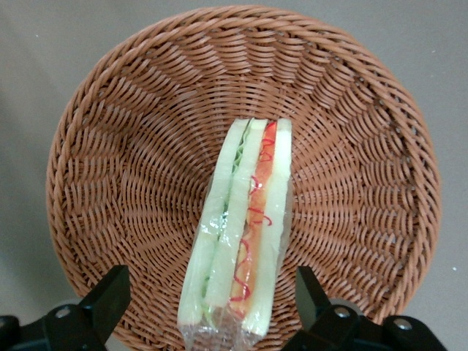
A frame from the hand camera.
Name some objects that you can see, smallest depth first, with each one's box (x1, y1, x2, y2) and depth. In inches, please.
wrapped sandwich: [178, 118, 292, 350], 6.4 in
brown wicker basket: [47, 7, 440, 350], 9.9 in

